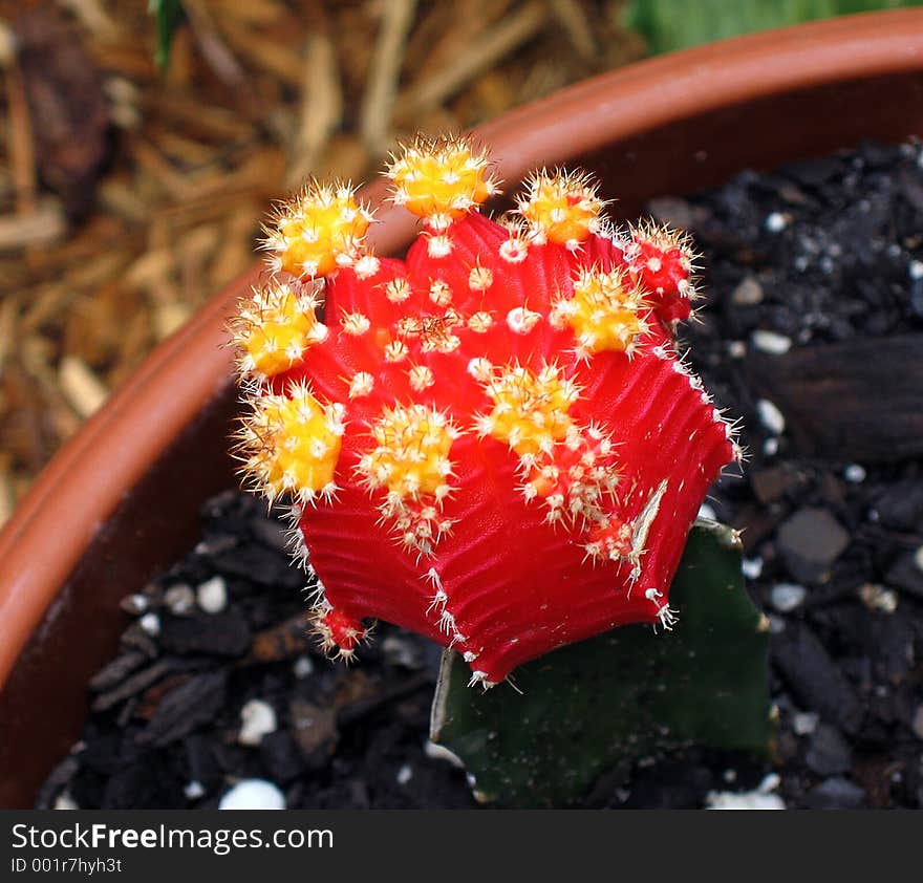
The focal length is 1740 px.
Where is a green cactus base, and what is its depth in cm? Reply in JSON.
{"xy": [619, 691], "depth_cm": 16.6}
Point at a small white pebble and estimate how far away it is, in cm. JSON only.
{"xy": [743, 800], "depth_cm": 18.5}
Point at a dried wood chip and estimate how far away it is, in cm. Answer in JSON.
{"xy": [81, 386], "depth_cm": 25.8}
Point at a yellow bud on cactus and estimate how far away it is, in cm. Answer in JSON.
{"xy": [293, 444], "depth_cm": 13.5}
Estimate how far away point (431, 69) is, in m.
0.285
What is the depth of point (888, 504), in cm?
19.6
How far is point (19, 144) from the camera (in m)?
0.273
